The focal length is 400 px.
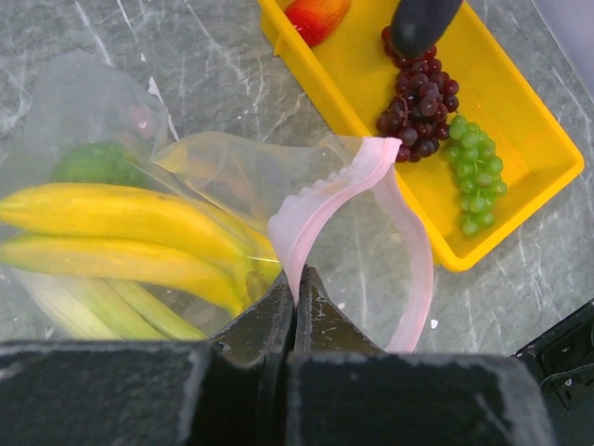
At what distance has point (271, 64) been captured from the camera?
1.531 feet

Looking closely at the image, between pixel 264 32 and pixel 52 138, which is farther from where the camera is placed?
pixel 264 32

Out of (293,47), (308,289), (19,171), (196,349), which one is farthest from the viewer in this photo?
(293,47)

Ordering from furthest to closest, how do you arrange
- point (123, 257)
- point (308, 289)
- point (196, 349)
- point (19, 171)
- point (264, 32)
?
point (264, 32) → point (19, 171) → point (123, 257) → point (308, 289) → point (196, 349)

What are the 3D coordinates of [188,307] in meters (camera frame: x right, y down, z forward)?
(-0.088, 0.069, 0.333)

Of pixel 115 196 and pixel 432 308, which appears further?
pixel 432 308

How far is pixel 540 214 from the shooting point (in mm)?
501

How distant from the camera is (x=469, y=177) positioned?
45.0 cm

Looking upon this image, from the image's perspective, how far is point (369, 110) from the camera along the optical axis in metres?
0.478

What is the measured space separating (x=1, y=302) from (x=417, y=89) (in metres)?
0.445

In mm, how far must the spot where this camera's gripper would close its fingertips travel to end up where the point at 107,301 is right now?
220

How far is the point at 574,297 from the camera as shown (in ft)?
1.567

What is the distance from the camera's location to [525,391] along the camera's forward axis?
0.031 m

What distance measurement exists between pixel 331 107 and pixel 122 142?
215 millimetres

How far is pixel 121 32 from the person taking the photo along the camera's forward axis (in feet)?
1.421

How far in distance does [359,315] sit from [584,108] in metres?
0.491

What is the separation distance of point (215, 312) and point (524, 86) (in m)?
0.438

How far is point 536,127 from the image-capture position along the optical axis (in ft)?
1.555

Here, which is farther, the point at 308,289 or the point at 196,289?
the point at 196,289

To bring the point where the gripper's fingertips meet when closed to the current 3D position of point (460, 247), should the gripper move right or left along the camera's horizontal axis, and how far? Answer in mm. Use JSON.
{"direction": "right", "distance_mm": 176}

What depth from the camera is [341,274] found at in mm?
414

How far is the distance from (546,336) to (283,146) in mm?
375

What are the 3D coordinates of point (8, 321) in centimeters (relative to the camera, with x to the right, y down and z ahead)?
(-23.5, 8.0, 33.7)

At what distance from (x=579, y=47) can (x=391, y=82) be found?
38.5 cm

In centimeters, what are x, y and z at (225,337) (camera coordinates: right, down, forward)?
(-1.5, 2.4, 8.3)

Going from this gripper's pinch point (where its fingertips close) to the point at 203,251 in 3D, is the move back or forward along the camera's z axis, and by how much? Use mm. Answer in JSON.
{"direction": "forward", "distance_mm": 160}

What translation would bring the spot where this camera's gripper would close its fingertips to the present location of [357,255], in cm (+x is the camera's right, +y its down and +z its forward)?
(6.3, 1.6, 27.6)
